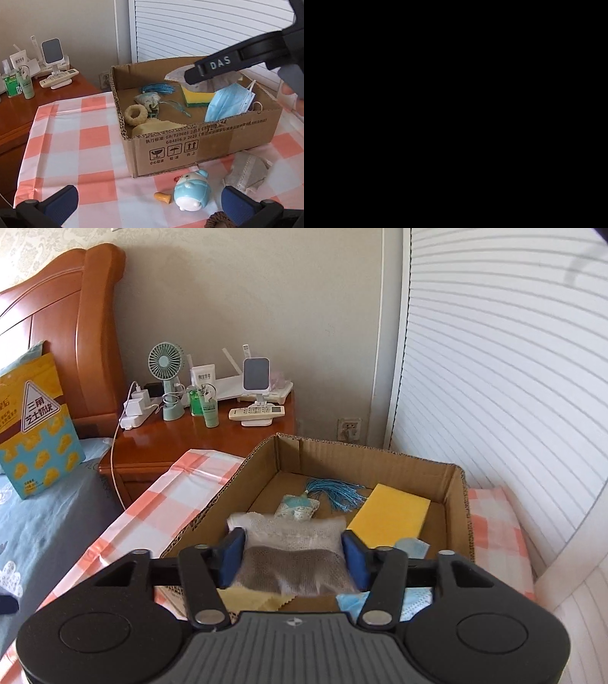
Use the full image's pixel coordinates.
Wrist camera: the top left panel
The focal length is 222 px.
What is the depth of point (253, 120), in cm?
29.3
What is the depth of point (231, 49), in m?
0.142
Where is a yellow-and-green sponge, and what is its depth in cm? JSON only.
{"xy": [196, 97], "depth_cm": 39.7}
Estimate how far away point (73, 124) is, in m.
0.408
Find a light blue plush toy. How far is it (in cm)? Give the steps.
Location: (192, 188)
Opposite edges: (172, 194), (210, 188)
Span in pixels = √((210 - 172)² + (194 - 188)²) = 38 px
Physical span ≈ 4.5 cm
Depth = focal length · physical span / span in pixels = 222 · 4.5 / 38 = 26.3 cm
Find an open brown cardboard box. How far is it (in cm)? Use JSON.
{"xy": [199, 140], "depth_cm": 28.9}
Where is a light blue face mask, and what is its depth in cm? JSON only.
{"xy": [229, 101], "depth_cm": 33.5}
